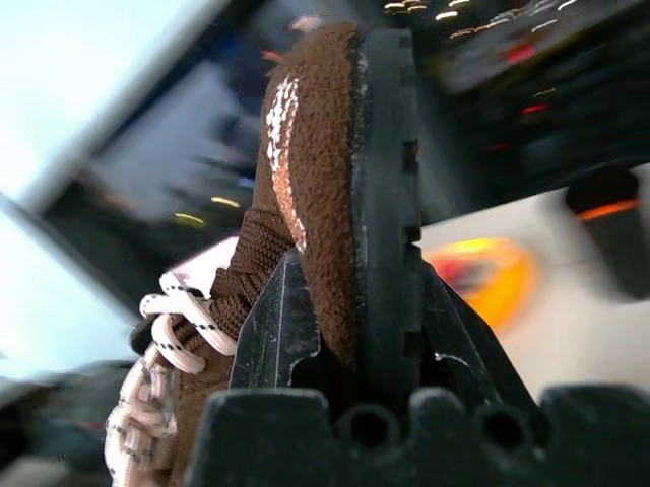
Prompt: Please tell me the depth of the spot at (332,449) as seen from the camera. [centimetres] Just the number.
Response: 5.1

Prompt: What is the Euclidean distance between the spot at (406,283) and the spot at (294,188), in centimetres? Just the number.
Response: 2.6

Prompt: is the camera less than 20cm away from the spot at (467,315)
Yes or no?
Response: Yes.

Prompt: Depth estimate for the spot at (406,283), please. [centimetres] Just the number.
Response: 6.6

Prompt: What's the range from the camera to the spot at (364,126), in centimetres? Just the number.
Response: 7.0

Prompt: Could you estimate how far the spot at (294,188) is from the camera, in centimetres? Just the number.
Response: 7.2

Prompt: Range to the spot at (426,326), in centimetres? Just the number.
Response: 7.1

